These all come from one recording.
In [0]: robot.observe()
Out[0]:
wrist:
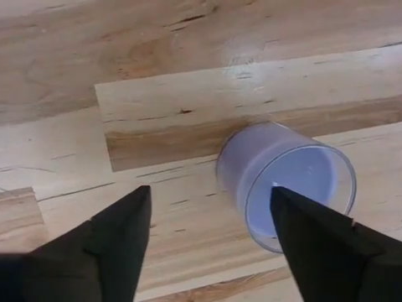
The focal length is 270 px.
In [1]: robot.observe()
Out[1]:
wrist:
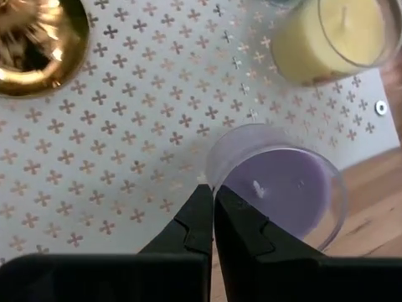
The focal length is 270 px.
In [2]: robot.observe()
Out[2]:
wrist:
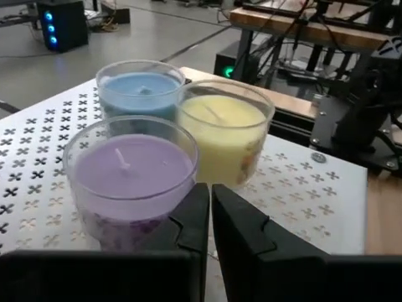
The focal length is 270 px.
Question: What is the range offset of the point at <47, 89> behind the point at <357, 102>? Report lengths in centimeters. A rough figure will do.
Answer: Roughly 193cm.

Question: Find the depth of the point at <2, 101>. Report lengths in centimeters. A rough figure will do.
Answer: Somewhere near 211cm.

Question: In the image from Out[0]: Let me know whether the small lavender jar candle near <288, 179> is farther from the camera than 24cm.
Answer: No

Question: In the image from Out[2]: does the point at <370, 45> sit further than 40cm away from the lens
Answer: Yes

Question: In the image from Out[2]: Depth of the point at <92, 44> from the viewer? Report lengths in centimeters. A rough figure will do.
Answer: 335cm or so.

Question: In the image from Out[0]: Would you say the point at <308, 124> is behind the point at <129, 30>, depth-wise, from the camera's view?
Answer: Yes

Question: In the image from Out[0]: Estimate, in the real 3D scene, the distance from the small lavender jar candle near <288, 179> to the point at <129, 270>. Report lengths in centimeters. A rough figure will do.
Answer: The distance is about 8cm.

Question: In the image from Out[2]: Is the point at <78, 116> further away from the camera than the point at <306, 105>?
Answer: No

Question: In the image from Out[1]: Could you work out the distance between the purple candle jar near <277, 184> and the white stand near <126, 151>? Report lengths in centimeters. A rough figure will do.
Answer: Estimated: 8cm.

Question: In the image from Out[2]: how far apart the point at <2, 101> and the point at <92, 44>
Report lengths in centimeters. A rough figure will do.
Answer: About 157cm.

